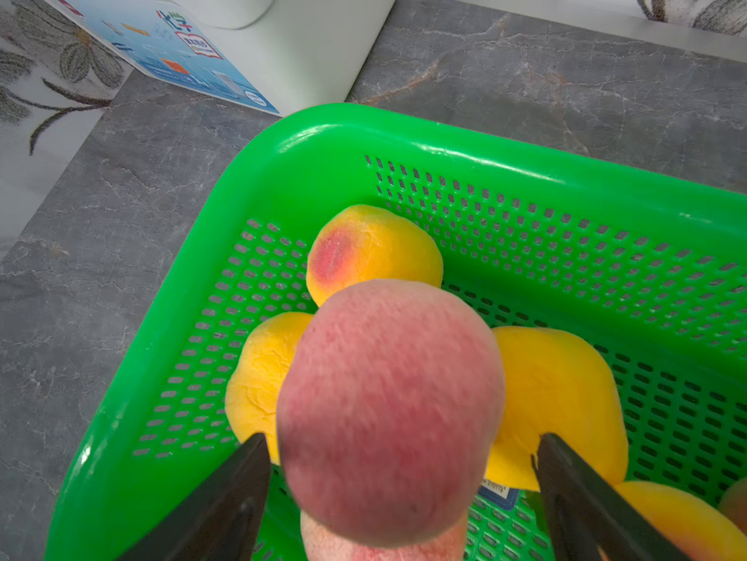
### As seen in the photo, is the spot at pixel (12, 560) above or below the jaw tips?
Below

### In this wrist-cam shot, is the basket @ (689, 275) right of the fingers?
Yes

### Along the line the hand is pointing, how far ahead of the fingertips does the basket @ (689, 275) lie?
Roughly 5.1 cm

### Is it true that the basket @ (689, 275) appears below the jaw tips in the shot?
No

